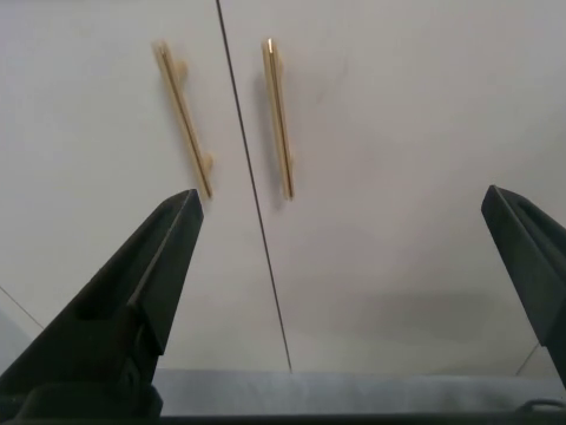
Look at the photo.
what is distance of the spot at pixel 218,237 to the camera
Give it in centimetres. In this image, the depth of the spot at pixel 218,237 is roughly 46.5 cm.
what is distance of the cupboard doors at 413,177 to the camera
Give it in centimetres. In this image, the depth of the cupboard doors at 413,177 is roughly 36.6 cm.
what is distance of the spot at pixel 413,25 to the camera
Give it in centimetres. In this image, the depth of the spot at pixel 413,25 is roughly 26.4 cm.
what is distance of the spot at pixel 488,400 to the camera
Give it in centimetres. In this image, the depth of the spot at pixel 488,400 is roughly 68.9 cm.
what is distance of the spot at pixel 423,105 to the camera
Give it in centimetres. In this image, the depth of the spot at pixel 423,105 is roughly 30.9 cm.
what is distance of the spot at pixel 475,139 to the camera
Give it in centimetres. In this image, the depth of the spot at pixel 475,139 is roughly 32.7 cm.
